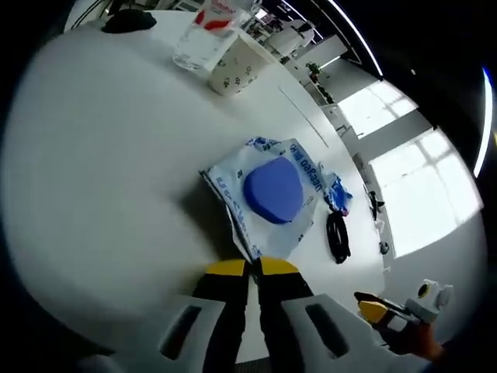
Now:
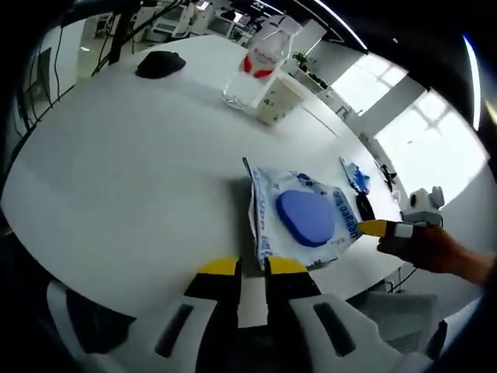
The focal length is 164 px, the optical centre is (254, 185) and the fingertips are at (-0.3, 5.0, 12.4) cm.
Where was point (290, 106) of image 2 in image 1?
[245, 66]
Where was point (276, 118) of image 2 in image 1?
[227, 83]
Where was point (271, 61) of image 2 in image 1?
[228, 11]
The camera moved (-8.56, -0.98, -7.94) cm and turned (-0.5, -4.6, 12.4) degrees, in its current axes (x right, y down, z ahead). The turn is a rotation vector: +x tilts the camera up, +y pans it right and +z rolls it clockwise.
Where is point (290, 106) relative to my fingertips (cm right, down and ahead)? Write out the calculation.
Same point in image 1: (245, 66)
Lens distortion: too large to triangulate
Depth ≈ 24.0 cm
Right of the camera ≈ 5.8 cm
Down from the camera ≈ -12.9 cm
Offset = (right, down, depth) - fingertips = (5.8, -12.9, 24.0) - (-0.3, 5.0, 12.4) = (6.1, -17.9, 11.6) cm
Would closing now pinch that exact spot? no
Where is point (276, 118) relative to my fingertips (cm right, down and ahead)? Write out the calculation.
Same point in image 1: (227, 83)
Lens distortion: too large to triangulate
Depth ≈ 26.3 cm
Right of the camera ≈ 3.8 cm
Down from the camera ≈ -11.4 cm
Offset = (right, down, depth) - fingertips = (3.8, -11.4, 26.3) - (-0.3, 5.0, 12.4) = (4.1, -16.4, 13.9) cm
Would closing now pinch that exact spot? no
